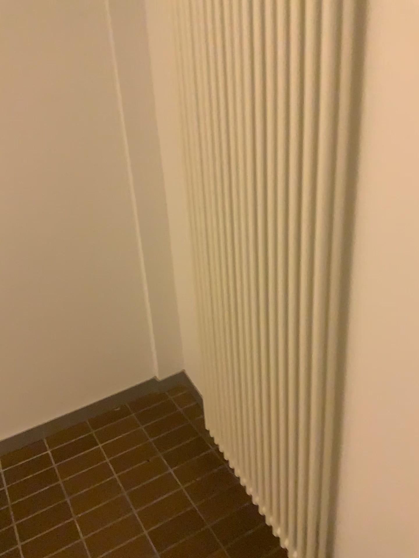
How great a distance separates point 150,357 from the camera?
93.6 inches

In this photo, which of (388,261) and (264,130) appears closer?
(388,261)

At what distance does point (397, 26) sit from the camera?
75cm

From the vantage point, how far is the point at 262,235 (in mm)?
1145

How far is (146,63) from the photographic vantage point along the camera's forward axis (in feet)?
6.01

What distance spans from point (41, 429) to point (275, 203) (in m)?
1.72

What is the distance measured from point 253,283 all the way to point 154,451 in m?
1.16

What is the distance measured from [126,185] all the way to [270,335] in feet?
3.57

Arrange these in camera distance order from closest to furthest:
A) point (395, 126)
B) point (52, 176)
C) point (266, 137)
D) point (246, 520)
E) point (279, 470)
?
point (395, 126), point (266, 137), point (279, 470), point (246, 520), point (52, 176)

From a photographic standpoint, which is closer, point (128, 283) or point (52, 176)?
point (52, 176)

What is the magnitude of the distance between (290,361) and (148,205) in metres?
1.19

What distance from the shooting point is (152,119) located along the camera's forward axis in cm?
195

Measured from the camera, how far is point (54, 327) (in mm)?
2061

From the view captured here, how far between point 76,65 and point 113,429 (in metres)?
1.59

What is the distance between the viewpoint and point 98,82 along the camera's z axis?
1.82 m

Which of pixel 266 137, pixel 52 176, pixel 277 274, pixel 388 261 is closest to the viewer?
pixel 388 261

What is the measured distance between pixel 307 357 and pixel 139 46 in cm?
138

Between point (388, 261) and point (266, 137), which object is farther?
point (266, 137)

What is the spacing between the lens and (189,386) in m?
2.44

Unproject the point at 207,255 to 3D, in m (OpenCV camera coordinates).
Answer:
(0.00, -0.06, 1.50)

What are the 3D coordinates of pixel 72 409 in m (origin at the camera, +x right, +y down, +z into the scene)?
(-0.66, 0.66, 2.25)

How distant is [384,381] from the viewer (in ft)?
3.21

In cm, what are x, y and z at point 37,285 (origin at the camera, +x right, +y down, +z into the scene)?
(-72, 5, 196)
